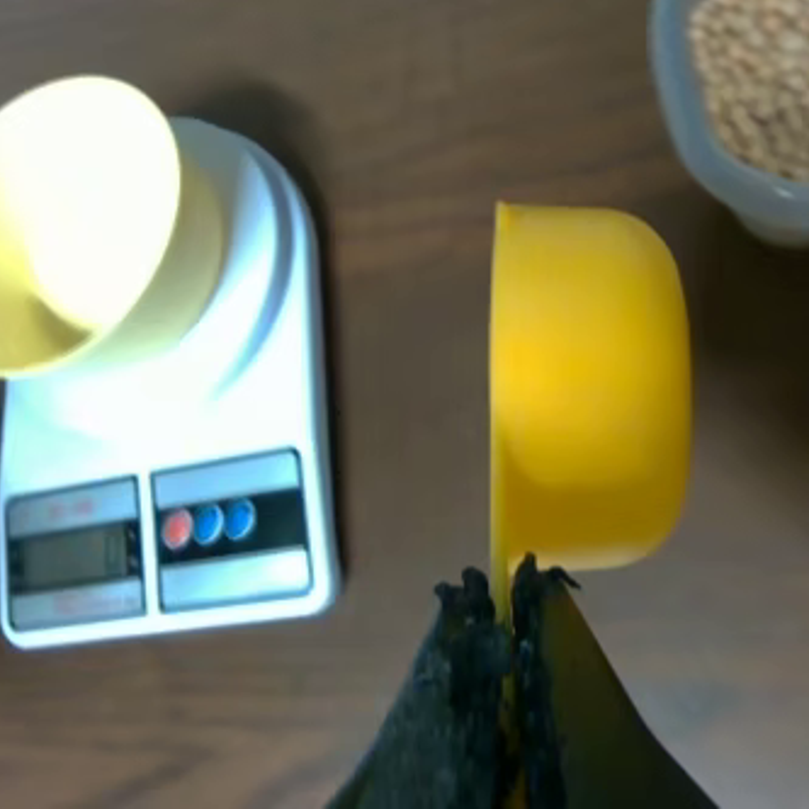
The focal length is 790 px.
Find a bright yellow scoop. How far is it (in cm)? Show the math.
Location: (591, 336)
Edges: (491, 408), (688, 408)
Size in the image = 688 - 491 = 197 px
True size: about 2.7 cm
Distance from the camera = focal length * true size / size in the image = 790 * 2.7 / 197 = 10.8 cm
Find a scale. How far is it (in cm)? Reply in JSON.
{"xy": [163, 521], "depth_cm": 31.1}
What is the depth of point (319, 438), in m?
0.304
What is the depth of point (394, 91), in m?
0.363
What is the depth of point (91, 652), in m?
0.326
